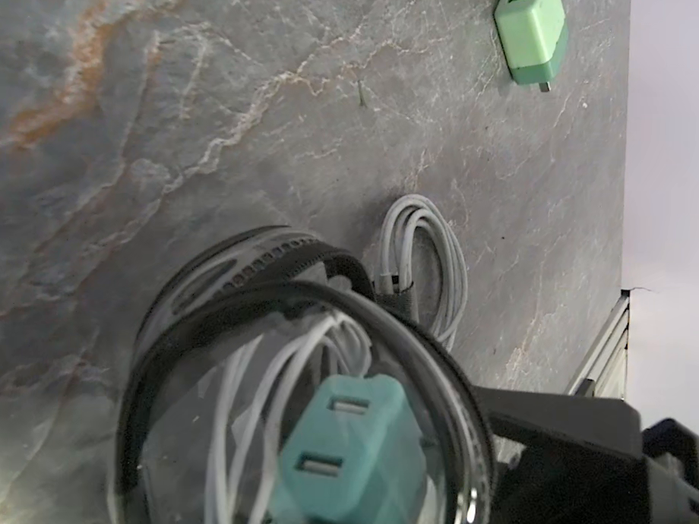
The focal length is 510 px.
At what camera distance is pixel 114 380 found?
0.455 ft

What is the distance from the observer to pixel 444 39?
0.250 m

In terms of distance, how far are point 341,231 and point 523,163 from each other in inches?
7.41

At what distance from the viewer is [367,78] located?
0.208 m

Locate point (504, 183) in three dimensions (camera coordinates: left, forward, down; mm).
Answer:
(-100, 317, -46)

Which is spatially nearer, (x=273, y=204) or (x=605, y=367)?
(x=273, y=204)

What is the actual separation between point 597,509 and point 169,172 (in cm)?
13.7

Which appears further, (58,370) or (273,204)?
(273,204)

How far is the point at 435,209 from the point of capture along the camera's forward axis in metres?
0.240

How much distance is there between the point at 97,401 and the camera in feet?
0.446

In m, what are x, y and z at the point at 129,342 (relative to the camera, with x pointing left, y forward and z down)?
(0.055, 0.141, 0.020)

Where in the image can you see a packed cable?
(238,451)

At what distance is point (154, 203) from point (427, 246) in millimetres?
137

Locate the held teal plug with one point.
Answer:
(348, 466)

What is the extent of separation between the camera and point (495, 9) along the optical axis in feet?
0.946

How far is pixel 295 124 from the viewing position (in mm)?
181

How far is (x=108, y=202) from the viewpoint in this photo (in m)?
0.136

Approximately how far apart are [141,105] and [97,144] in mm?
15

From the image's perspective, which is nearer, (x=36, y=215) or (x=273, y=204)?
(x=36, y=215)
